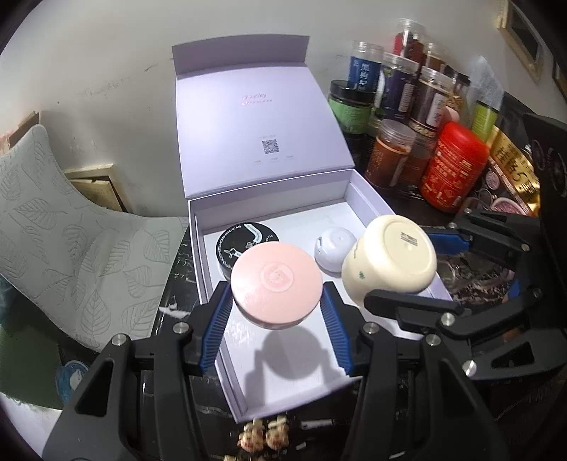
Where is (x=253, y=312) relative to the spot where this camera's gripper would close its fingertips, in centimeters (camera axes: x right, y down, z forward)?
(-1.1, 0.7, -2.9)

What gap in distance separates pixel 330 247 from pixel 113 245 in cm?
68.3

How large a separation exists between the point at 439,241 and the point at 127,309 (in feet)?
2.12

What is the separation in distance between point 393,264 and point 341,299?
3.3 centimetres

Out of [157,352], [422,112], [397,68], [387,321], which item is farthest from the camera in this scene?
[422,112]

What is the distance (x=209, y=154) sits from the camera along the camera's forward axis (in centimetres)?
24.5

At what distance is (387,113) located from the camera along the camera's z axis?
287mm

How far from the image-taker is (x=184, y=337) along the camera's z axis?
0.07 metres

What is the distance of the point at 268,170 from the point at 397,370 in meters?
0.24

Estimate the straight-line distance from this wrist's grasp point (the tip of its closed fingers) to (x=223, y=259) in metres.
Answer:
0.10

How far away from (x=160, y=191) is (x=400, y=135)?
0.67m

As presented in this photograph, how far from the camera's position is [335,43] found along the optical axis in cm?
29.7

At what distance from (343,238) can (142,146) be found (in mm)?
585

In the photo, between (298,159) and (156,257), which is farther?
(156,257)

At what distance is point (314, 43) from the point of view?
0.30 metres

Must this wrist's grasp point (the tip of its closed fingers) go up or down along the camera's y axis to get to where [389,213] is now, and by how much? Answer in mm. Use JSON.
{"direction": "up", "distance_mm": 51}

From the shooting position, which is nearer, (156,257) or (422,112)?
(422,112)

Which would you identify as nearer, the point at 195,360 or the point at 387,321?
the point at 195,360

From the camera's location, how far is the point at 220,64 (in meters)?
0.27

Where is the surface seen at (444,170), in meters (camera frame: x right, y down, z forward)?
(0.286, -0.096, 0.280)

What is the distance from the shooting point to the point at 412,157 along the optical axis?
1.008 ft

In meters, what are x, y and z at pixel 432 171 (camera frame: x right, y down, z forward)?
(0.279, -0.100, 0.309)

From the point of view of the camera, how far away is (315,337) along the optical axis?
0.640ft

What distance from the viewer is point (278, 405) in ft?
0.47

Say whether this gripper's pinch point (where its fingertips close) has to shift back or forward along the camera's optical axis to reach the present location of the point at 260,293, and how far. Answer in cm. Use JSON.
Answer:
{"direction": "back", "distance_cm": 2.2}

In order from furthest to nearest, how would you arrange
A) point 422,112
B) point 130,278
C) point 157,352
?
point 130,278 → point 422,112 → point 157,352

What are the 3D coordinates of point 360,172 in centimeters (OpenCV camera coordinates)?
(15.2, -10.0, 36.9)
